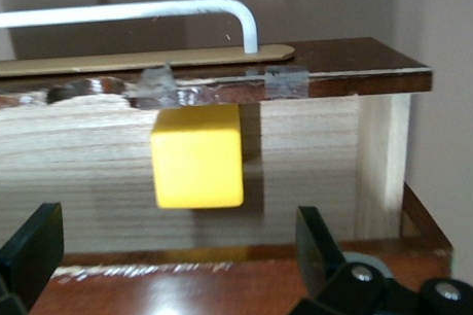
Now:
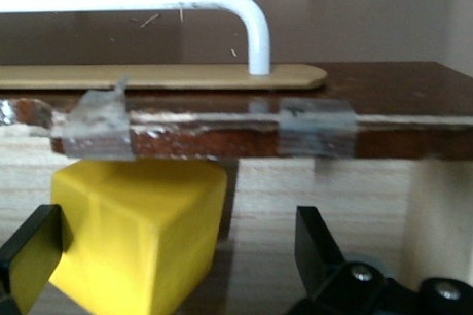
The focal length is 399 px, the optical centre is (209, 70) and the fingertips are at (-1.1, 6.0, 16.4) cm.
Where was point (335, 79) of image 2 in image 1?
[300, 53]
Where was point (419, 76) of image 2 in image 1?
[354, 48]
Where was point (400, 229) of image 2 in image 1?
[353, 154]
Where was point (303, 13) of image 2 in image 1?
[282, 6]
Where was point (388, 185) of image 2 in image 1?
[343, 124]
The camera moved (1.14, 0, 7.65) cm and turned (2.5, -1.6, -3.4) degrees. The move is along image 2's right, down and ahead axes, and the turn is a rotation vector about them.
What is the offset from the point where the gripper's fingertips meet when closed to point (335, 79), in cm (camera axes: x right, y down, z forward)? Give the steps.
In image 1: (300, 53)
Lens distortion: small
Corrected for the turn = (300, 53) rotated by (-2.5, 1.6, 3.4) degrees = (312, 76)
Shift in x = 312 - 335 = -23 px
Pixels from centre = 312 - 209 = 103 px
Depth = (focal length · move right - pixels from centre · move ahead) / shift = (399 · 1.14 - 103 · 7.65) / (-23) = (454.86 - 787.95) / (-23) = -333.09 / (-23) = 14.5 cm
Right of the camera = (x - centre x) · depth / focal length = (335 - 209) · 14.5 / 399 = 4.6 cm
Down from the camera = (y - centre y) · depth / focal length = (79 - 70) · 14.5 / 399 = 0.3 cm
From the fingertips = (right, down, depth) - fingertips = (4.6, 0.3, 14.5) - (-1.1, 6.0, 16.4) = (5.7, -5.7, -1.9) cm
Between the fingers? no
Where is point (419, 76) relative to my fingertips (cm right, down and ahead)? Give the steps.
In image 1: (354, 48)
Lens distortion: small
Corrected for the turn = (354, 48) rotated by (-2.5, 1.6, 3.4) degrees = (367, 74)
Shift in x = 367 - 419 = -52 px
Pixels from centre = 367 - 209 = 158 px
Depth = (focal length · move right - pixels from centre · move ahead) / shift = (399 · 1.14 - 158 · 7.65) / (-52) = (454.86 - 1208.7) / (-52) = -753.84 / (-52) = 14.5 cm
Right of the camera = (x - centre x) · depth / focal length = (419 - 209) · 14.5 / 399 = 7.6 cm
Down from the camera = (y - centre y) · depth / focal length = (76 - 70) · 14.5 / 399 = 0.2 cm
From the fingertips = (right, down, depth) - fingertips = (7.6, 0.2, 14.5) - (-1.1, 6.0, 16.4) = (8.7, -5.8, -1.9) cm
Between the fingers? no
